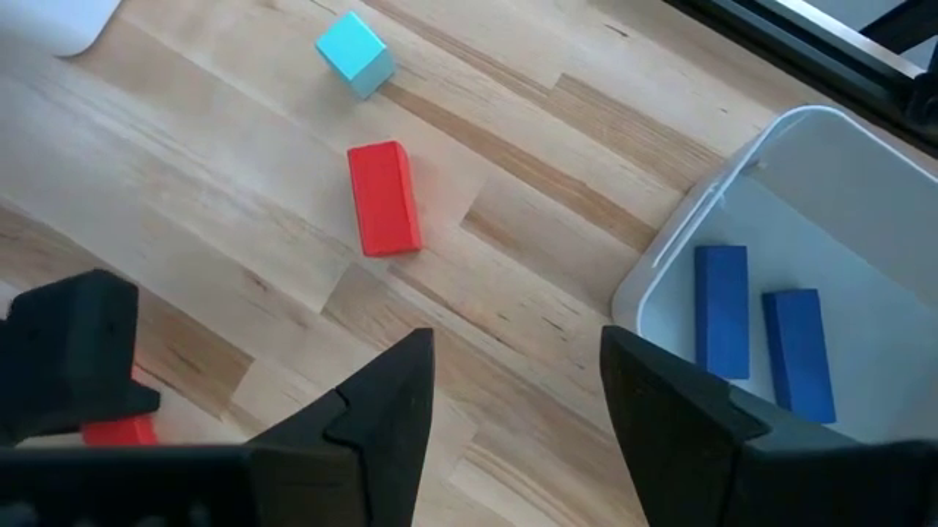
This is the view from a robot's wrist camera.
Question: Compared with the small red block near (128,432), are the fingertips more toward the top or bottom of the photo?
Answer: top

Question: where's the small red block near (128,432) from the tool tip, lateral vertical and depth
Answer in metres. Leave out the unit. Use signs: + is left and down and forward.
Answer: [+0.215, +0.131, +0.125]

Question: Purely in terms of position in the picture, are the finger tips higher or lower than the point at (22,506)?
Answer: higher

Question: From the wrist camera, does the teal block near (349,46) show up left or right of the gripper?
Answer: left

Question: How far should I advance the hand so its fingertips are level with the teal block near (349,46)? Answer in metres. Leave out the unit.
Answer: 0.196

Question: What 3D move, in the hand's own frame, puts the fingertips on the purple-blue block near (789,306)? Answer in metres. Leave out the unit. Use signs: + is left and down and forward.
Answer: [-0.168, +0.062, +0.150]

